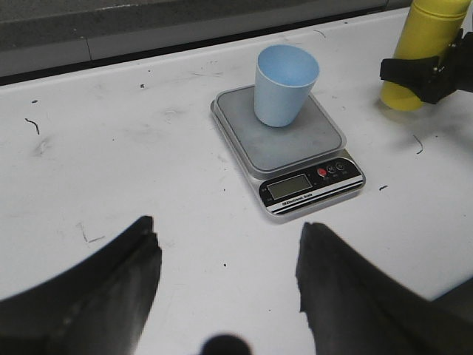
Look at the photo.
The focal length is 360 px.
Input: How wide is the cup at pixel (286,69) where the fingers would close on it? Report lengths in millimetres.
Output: ~68 mm
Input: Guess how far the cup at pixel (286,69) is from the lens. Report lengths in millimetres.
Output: ~458 mm
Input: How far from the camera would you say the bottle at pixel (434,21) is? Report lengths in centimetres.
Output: ~45.0 cm
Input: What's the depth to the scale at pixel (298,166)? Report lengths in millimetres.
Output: ~457 mm
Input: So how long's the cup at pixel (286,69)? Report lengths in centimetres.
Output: ~10.0 cm
